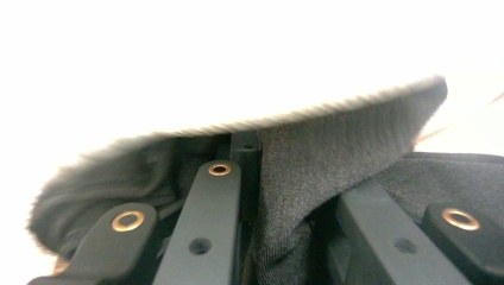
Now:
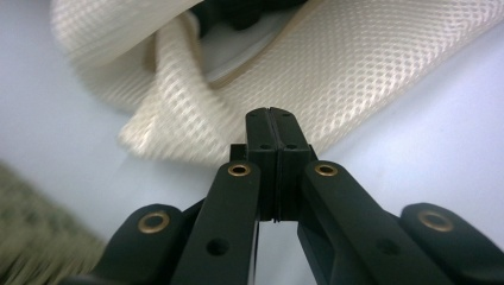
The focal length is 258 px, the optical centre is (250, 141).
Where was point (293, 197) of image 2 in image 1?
moved
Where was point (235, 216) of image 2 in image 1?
on the gripper
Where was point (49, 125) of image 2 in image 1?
out of view
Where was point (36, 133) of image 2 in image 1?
out of view
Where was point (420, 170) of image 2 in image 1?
out of view
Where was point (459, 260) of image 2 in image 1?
on the gripper
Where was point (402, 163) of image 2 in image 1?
out of view
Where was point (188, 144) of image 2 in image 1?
out of view
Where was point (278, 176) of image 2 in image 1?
moved
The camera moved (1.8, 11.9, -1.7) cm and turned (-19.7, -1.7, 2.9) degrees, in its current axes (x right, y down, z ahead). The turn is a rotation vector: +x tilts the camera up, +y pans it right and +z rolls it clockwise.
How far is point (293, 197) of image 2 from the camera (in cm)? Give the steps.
Match in image 1: it moved, so can't triangulate
Estimated depth ≈ 8.2 cm
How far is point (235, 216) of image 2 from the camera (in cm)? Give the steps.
Match in image 1: it moves with the camera, so can't triangulate
Estimated depth ≈ 5.8 cm
